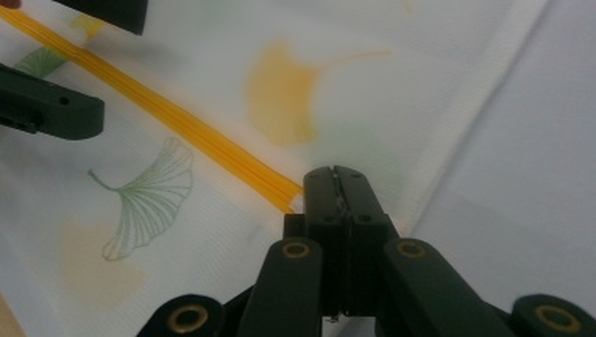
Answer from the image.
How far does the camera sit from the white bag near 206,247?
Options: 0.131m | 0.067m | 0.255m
0.131m

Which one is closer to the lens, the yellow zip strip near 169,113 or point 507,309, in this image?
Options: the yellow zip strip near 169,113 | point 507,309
point 507,309

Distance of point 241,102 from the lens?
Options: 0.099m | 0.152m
0.152m

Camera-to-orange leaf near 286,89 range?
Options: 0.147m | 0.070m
0.147m

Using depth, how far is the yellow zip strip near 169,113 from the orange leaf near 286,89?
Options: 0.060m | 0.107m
0.060m

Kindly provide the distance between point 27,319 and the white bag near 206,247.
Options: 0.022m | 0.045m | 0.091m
0.091m

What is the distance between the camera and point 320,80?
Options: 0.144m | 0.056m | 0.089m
0.144m

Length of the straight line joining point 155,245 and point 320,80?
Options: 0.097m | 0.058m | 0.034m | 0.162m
0.097m

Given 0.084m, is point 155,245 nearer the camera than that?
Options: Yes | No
No

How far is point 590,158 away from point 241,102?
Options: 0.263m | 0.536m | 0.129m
0.129m

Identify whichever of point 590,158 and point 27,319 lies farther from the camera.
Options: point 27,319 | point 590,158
point 27,319

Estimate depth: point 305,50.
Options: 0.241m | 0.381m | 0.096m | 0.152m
0.152m

